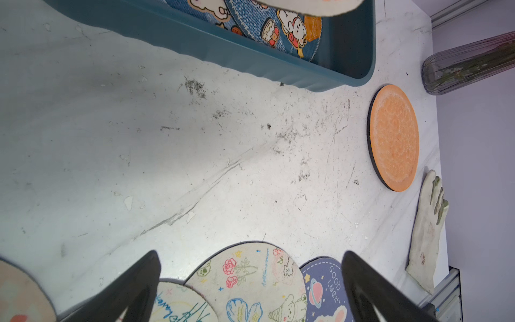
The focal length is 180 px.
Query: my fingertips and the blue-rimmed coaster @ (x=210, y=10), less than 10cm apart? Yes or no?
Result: No.
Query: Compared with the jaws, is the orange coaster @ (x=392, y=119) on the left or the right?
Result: Right, that's it.
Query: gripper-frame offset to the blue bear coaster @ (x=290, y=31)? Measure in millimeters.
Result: The TCP reaches the blue bear coaster @ (x=290, y=31) after a tool-frame translation of 47mm right, 120mm up and 217mm forward.
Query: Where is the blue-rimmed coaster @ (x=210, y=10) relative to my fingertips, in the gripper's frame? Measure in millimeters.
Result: In the gripper frame, the offset from the fingertips to the blue-rimmed coaster @ (x=210, y=10) is 43mm left, 129mm up and 156mm forward.
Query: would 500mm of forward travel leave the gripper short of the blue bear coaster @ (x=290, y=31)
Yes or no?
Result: No.
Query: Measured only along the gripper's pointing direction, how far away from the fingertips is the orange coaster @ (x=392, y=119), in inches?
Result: Close to 12.6in.
